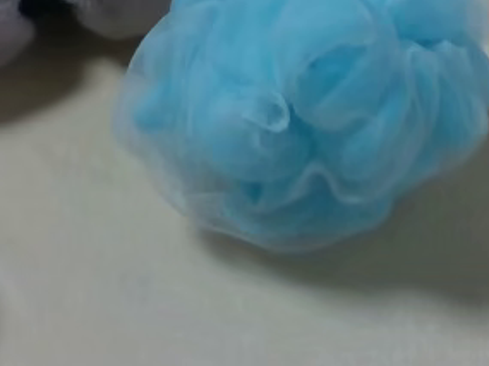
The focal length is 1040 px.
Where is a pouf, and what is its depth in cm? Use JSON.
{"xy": [311, 81], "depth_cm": 35.7}
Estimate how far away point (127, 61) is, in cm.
51.4
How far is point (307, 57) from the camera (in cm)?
35.6
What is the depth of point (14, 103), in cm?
49.5
